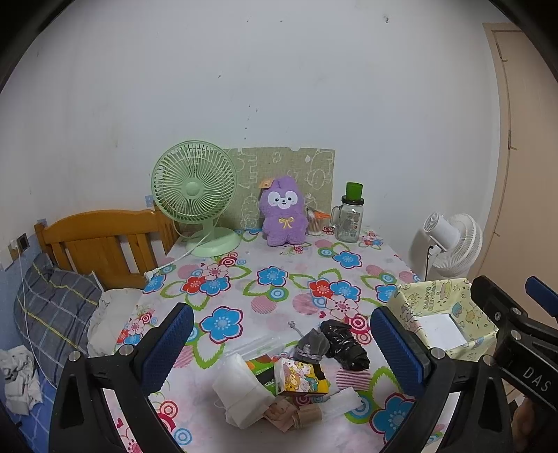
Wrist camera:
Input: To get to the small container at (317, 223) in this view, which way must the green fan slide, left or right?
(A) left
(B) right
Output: (B) right
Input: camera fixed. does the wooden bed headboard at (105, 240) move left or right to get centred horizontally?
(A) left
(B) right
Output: (B) right
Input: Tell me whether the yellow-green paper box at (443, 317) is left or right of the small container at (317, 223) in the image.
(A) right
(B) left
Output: (A) right
